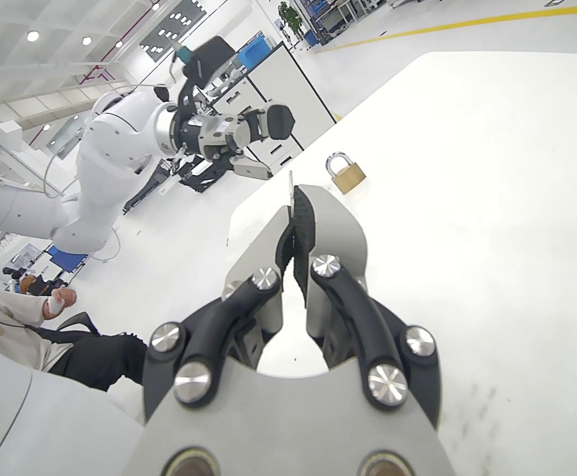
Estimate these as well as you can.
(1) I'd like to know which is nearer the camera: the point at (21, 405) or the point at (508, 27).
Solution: The point at (21, 405)
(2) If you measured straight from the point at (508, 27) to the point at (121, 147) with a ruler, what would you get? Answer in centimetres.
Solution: 260.6 cm
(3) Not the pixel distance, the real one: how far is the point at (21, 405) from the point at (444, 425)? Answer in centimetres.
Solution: 41.9 cm
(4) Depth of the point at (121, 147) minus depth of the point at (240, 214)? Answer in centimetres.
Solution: -33.5 cm
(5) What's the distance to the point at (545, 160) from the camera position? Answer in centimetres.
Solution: 23.1 cm
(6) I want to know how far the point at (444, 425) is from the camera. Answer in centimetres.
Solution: 16.9 cm
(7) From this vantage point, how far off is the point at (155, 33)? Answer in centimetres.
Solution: 506.2 cm
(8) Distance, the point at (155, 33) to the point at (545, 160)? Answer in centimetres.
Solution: 734.0 cm
